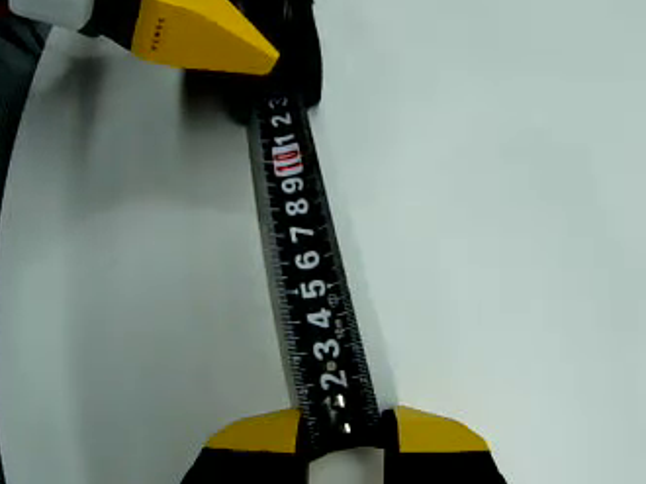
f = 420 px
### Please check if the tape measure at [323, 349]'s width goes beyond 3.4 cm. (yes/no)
no

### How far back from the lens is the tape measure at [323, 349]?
roughly 110 mm

